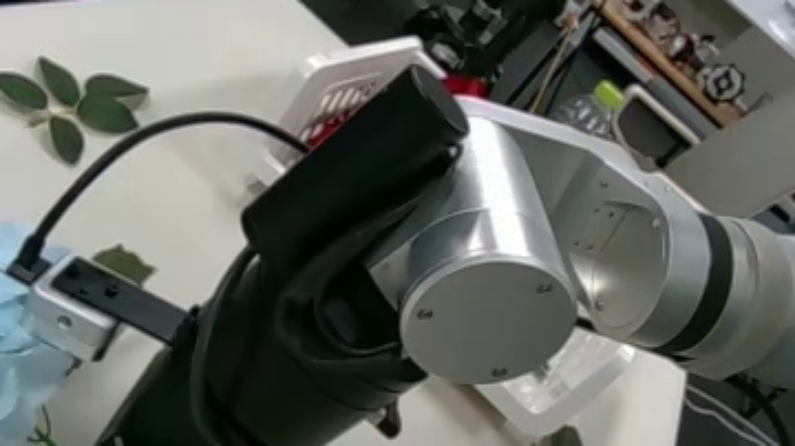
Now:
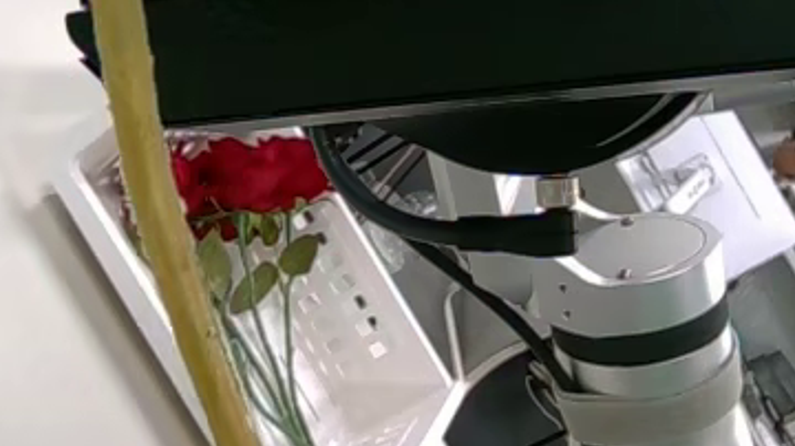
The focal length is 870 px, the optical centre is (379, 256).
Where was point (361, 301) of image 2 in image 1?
hidden
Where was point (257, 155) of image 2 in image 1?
hidden
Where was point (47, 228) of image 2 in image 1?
hidden
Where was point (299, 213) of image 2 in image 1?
hidden
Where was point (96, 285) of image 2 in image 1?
hidden
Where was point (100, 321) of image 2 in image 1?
hidden
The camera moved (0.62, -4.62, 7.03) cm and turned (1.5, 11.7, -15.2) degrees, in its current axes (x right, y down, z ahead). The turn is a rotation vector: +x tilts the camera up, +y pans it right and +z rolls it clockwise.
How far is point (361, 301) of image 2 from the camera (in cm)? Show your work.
Match in image 1: hidden, so can't triangulate
Estimated depth ≈ 86.9 cm
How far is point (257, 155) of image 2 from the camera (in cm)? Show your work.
Match in image 1: hidden, so can't triangulate
Estimated depth ≈ 73.1 cm
